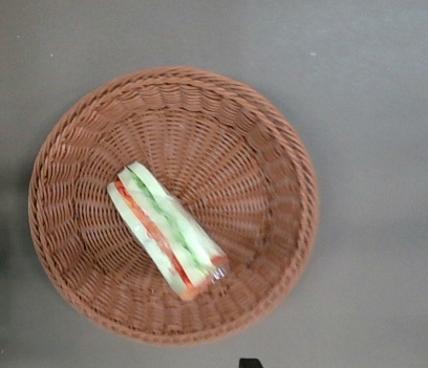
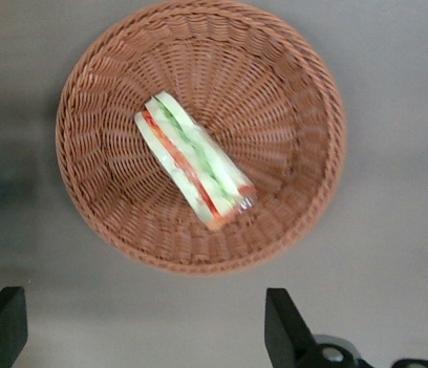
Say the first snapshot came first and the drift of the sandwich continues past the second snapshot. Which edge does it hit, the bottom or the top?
the top
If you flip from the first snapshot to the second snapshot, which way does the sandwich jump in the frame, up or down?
up
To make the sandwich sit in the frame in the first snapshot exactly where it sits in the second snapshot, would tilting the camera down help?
yes
